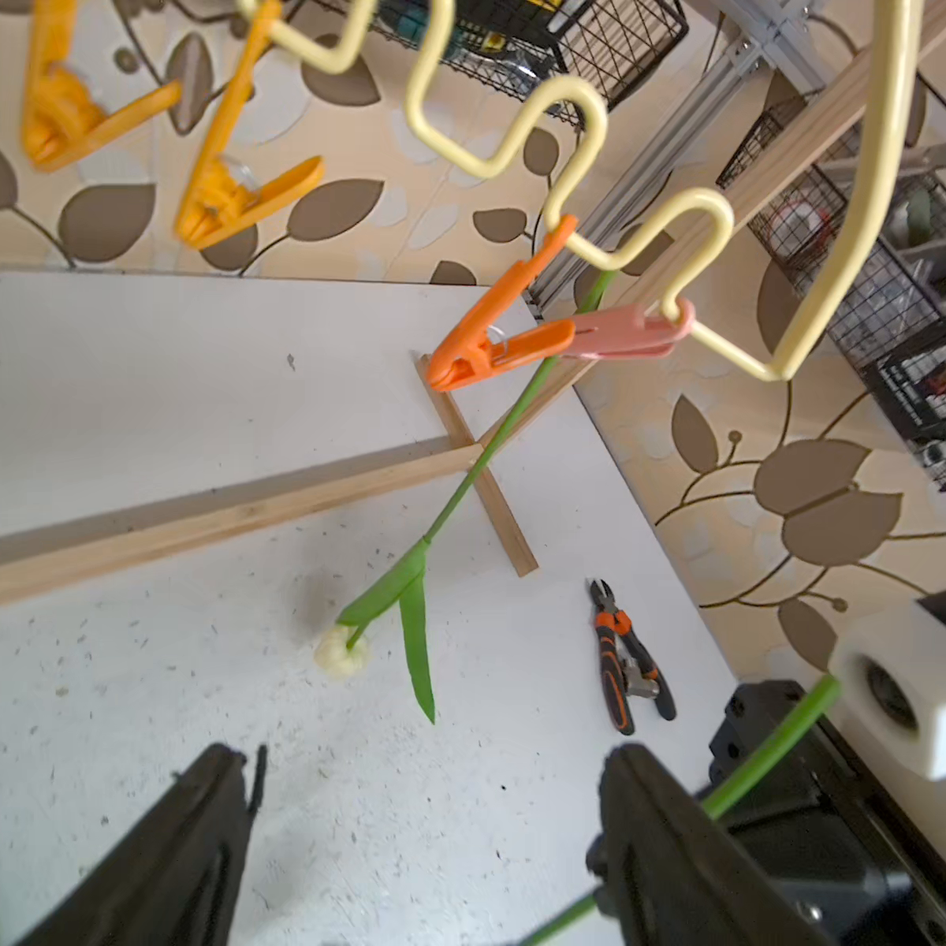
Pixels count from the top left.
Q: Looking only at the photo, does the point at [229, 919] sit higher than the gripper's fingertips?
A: No.
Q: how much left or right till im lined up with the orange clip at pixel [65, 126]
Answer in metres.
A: Something like 0.111 m to the left.
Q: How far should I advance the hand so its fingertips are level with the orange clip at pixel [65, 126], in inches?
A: 4.9 in more.
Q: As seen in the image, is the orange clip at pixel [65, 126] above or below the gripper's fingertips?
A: In the image, the orange clip at pixel [65, 126] is above the gripper's fingertips.
